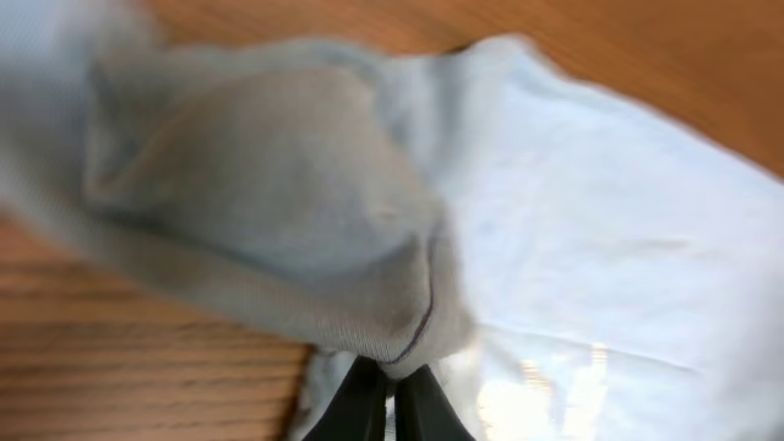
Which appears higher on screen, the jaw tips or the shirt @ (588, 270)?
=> the shirt @ (588, 270)
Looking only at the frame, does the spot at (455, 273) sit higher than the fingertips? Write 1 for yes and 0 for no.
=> 1
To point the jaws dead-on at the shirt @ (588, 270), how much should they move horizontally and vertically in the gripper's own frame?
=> right 10.0 centimeters / down 3.8 centimeters
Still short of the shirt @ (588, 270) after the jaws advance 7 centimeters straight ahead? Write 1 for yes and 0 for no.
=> 1
